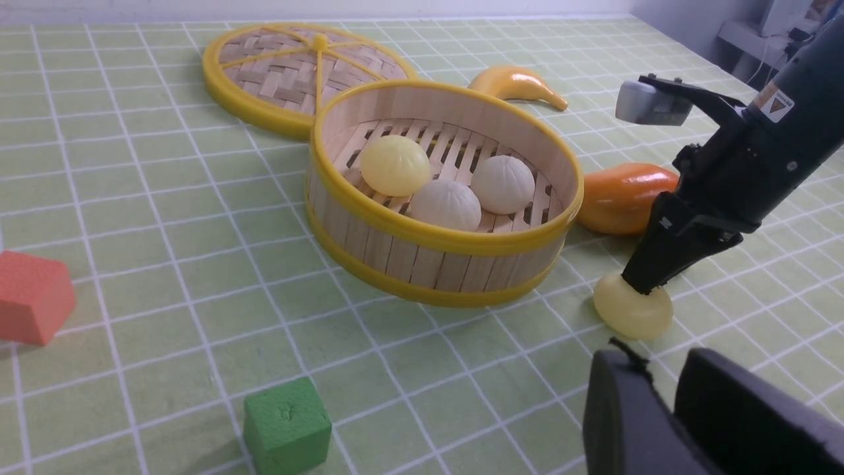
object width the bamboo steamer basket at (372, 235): 19.7 cm
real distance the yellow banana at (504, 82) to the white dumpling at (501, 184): 25.3 cm
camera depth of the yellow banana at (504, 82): 68.0 cm
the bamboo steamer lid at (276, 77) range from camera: 57.3 cm
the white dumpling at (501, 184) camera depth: 46.9 cm
